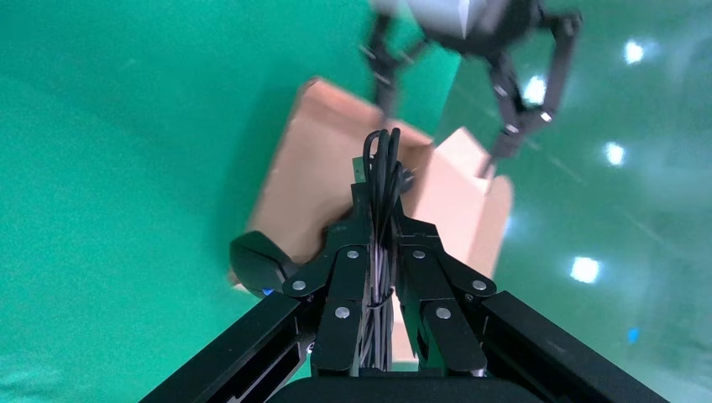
Question: Distance of the surface at (409, 147) from the lens? Reply in plain English.
Answer: The surface at (409, 147) lies at roughly 0.482 meters from the camera.

Question: How far from the camera would you say the surface at (224, 311) is? Reply in plain English.
Answer: The surface at (224, 311) lies at roughly 0.392 meters from the camera.

Question: Tell me the distance from the viewpoint to the surface at (191, 269). Reply in plain English.
Answer: From the lens, the surface at (191, 269) is about 0.376 meters away.

